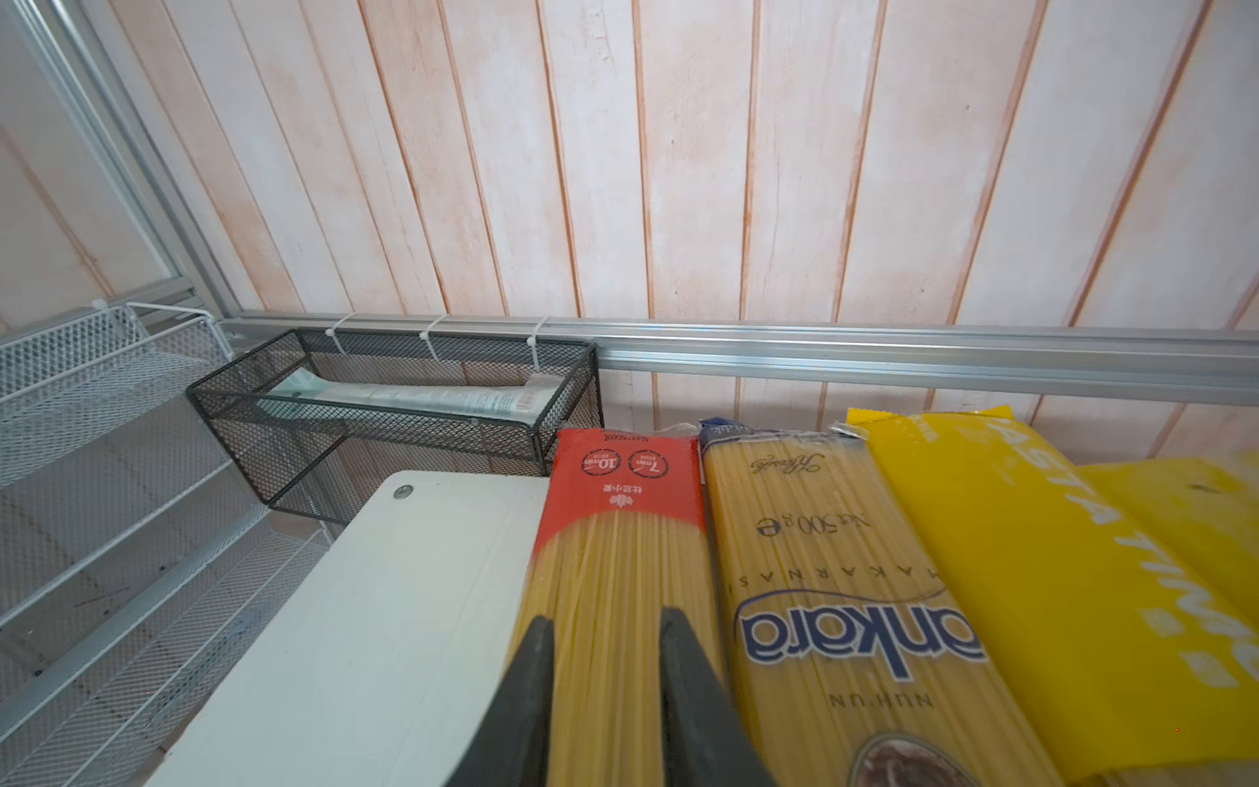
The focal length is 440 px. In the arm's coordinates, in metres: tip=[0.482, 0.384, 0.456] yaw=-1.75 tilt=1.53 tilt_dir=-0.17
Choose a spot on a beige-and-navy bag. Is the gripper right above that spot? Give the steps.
Beige-and-navy bag: pixel (817, 580)
Going straight down, the gripper lands at: (624, 775)
Gap right in the image: about 0.077 m
Gap up in the image: about 0.055 m
Image right, in the arm's axes = (cos(yaw), sin(yaw)) = (cos(-1.75), sin(-1.75)) = (-0.178, -0.984)
Image up, in the arm's axes = (-sin(yaw), cos(yaw)) = (0.984, -0.178)
Move = gap right * image right + gap up * image up = 0.077 * (-0.178, -0.984) + 0.055 * (0.984, -0.178) = (0.040, -0.086) m
Goal = tip + move = (0.482, 0.384) + (0.040, -0.086) = (0.522, 0.298) m
Length of the move = sqrt(0.040^2 + (-0.086)^2) = 0.095 m
Lined up (within 0.02 m)? 0.095 >= 0.02, so no
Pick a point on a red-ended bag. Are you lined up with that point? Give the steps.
Red-ended bag: pixel (616, 545)
Going straight down, the gripper lands at: (624, 775)
Gap right in the image: about 0.000 m
Gap up in the image: about 0.076 m
Image right, in the arm's axes = (cos(yaw), sin(yaw)) = (cos(-1.75), sin(-1.75)) = (-0.178, -0.984)
Image up, in the arm's axes = (-sin(yaw), cos(yaw)) = (0.984, -0.178)
Move = gap right * image right + gap up * image up = 0.000 * (-0.178, -0.984) + 0.076 * (0.984, -0.178) = (0.075, -0.014) m
Goal = tip + move = (0.482, 0.384) + (0.075, -0.014) = (0.557, 0.370) m
Length of the move = sqrt(0.075^2 + (-0.014)^2) = 0.076 m
Lined up (within 0.02 m)? 0.076 >= 0.02, so no
